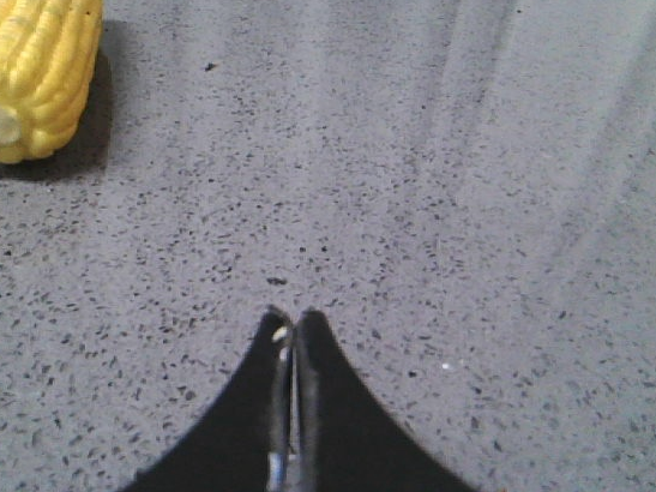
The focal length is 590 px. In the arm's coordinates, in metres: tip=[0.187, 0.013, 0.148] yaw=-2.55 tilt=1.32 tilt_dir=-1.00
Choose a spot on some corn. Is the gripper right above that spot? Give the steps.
Corn: pixel (20, 55)
Spot straight below the gripper: (290, 464)
Gap right in the image ≈ -0.093 m
Gap up in the image ≈ 0.117 m
Image right, in the arm's axes = (cos(yaw), sin(yaw)) = (cos(-2.55), sin(-2.55)) = (-0.830, -0.558)
Image up, in the arm's axes = (-sin(yaw), cos(yaw)) = (0.558, -0.830)
Move = gap right × image right + gap up × image up = -0.093 × (-0.830, -0.558) + 0.117 × (0.558, -0.830) = (0.142, -0.045) m
New position = tip + move = (0.187, 0.013) + (0.142, -0.045) = (0.329, -0.032) m
Distance to move = √(0.142² + (-0.045)²) = 0.149 m
Lined up (within 0.02 m)? 0.149 ≥ 0.02, so no
